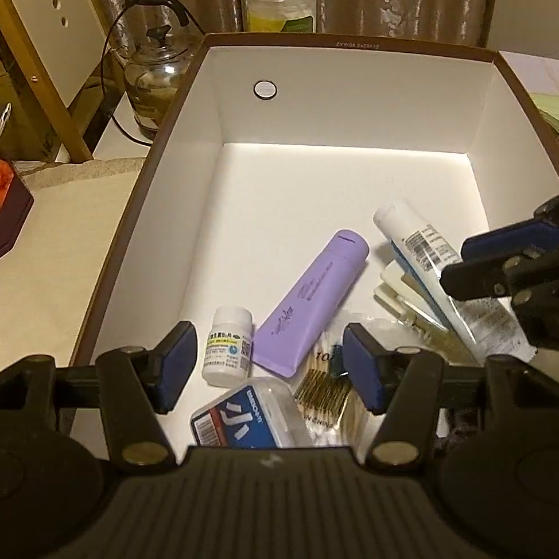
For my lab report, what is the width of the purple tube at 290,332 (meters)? For the purple tube at 290,332, the width is 0.032 m.
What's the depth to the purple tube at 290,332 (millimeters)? The purple tube at 290,332 is at a depth of 264 mm.
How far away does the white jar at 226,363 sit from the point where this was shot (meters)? The white jar at 226,363 has a depth from the camera of 0.244 m.
